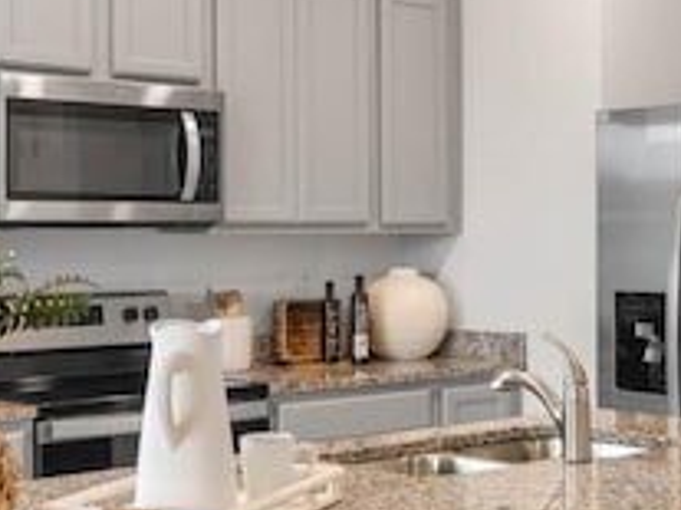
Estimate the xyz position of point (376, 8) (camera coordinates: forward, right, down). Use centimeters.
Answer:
(503, 13, -82)

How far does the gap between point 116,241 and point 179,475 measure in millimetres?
2813

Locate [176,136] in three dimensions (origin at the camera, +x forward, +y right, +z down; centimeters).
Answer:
(443, -48, -34)

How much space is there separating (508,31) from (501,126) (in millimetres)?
323

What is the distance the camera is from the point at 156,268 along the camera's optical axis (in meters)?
4.83

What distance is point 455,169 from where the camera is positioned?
524 centimetres

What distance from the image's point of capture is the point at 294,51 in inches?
189

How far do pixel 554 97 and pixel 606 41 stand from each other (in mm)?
258

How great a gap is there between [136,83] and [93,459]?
3.64ft

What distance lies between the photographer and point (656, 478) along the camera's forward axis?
7.92 feet

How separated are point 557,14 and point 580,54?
17 cm

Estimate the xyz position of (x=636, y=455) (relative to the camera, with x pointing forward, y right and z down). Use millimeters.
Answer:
(2731, 555, 376)

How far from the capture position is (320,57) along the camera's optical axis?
16.0 feet

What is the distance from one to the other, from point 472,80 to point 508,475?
2901mm

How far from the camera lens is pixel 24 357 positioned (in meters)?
4.47

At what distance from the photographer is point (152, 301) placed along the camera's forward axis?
15.6 ft

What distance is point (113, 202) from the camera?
433cm

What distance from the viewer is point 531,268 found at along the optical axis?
5016 millimetres
